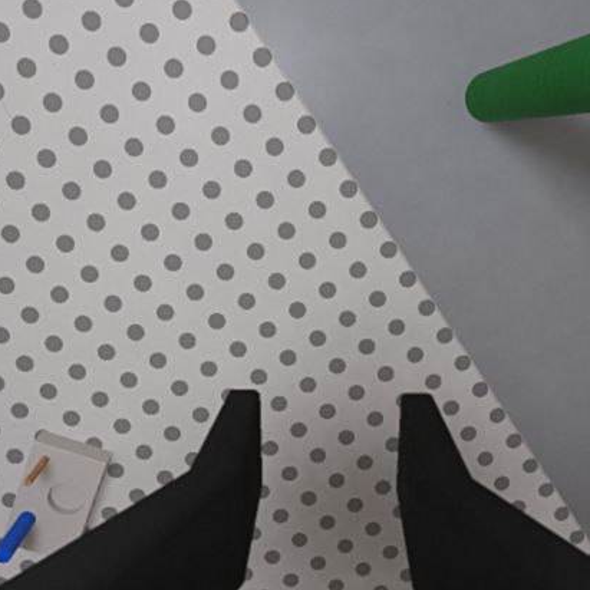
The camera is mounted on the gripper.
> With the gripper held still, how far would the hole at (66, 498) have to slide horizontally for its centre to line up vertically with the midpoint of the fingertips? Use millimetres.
240
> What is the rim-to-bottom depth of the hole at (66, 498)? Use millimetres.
5
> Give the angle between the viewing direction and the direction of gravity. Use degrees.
16
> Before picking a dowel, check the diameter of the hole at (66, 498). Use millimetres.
25
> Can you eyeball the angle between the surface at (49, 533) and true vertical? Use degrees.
90
